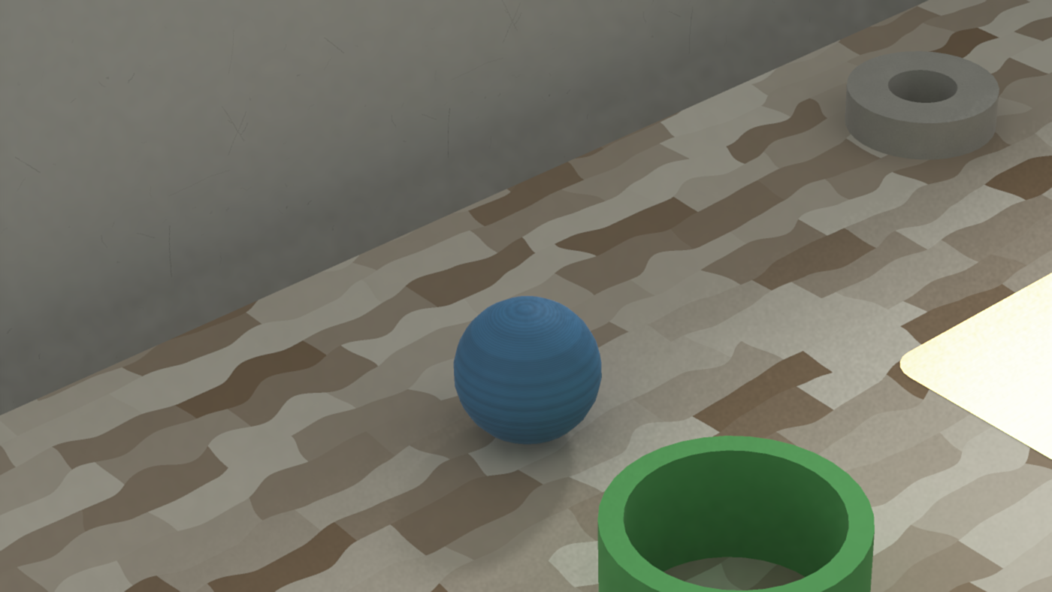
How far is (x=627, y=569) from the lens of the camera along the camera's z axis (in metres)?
0.816

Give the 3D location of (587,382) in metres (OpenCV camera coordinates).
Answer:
(0.023, 0.032, 0.931)

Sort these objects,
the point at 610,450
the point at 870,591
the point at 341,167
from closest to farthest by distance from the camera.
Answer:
1. the point at 870,591
2. the point at 610,450
3. the point at 341,167

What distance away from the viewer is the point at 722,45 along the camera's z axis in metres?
1.270

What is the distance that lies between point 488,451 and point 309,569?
9.4cm

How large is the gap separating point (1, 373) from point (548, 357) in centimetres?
26.6

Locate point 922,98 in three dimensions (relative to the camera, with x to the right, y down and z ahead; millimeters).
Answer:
(187, -93, 1170)

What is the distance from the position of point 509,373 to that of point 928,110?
0.304 meters

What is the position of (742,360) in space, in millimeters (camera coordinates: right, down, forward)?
(87, 26, 1000)

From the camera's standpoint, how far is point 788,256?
1064 millimetres

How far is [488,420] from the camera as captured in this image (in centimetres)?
93.2

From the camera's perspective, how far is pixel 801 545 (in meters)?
0.879

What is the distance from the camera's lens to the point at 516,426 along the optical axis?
3.047 ft

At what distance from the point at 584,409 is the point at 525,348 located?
0.036 m

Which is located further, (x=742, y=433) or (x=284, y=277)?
(x=284, y=277)

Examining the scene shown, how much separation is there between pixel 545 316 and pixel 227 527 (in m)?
0.142

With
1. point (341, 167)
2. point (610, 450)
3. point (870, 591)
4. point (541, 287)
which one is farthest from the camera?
point (341, 167)

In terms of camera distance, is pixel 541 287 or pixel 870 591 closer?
pixel 870 591

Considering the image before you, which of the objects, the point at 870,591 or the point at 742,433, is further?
the point at 742,433

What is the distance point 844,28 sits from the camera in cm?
133.0

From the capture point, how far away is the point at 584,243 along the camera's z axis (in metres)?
1.077

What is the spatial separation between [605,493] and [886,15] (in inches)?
22.49

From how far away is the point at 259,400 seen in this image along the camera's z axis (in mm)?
984
